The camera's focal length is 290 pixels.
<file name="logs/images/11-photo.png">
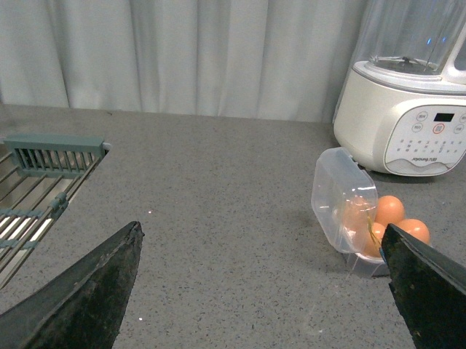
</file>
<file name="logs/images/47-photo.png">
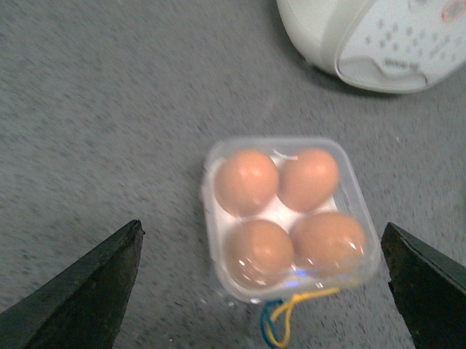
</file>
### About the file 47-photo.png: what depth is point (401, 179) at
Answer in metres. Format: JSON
{"estimate_m": 0.292}

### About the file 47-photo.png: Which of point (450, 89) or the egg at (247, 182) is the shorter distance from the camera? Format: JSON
{"estimate": "egg at (247, 182)"}

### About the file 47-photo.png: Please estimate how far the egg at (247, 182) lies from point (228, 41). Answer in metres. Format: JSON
{"estimate_m": 0.209}

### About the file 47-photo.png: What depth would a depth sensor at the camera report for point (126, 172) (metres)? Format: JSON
{"estimate_m": 0.214}

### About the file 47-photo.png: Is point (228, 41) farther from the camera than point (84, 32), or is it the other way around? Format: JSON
{"estimate": "point (228, 41)"}

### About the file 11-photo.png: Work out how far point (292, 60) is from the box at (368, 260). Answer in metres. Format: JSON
{"estimate_m": 0.503}

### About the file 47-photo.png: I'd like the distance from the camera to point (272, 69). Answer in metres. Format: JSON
{"estimate_m": 0.314}

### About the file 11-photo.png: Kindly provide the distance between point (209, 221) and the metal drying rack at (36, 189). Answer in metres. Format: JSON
{"estimate_m": 0.400}

